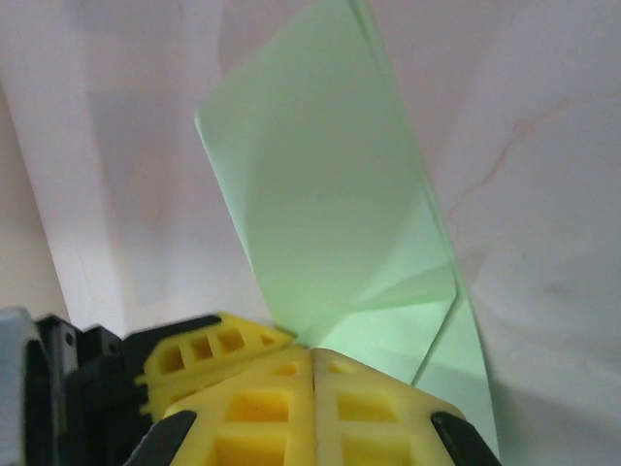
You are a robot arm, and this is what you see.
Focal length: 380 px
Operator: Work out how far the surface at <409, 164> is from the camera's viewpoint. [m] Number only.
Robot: 0.112
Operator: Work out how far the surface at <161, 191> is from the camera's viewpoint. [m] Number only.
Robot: 0.243
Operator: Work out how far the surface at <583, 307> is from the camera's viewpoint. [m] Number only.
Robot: 0.088
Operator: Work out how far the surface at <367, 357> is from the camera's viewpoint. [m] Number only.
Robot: 0.143
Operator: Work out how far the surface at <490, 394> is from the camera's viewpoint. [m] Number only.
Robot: 0.110
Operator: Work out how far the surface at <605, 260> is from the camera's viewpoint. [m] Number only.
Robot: 0.083
